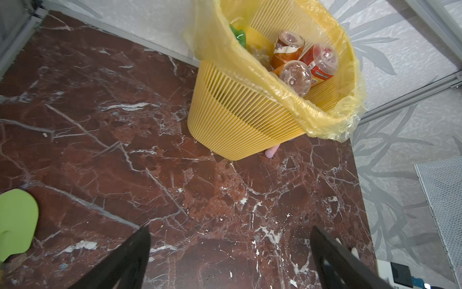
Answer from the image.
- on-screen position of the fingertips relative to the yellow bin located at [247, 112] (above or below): below
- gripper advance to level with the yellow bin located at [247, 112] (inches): 7
